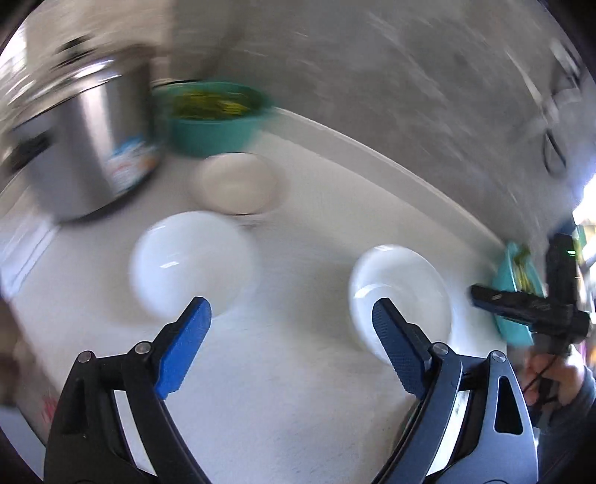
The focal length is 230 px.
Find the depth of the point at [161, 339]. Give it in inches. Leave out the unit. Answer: 2.6
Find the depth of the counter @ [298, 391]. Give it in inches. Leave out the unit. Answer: 6.2
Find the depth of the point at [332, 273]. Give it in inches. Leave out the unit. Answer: 9.0
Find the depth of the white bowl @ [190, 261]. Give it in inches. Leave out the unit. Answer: 7.8
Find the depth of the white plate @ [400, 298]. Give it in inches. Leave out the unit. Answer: 9.1
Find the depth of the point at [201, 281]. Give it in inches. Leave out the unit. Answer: 7.5
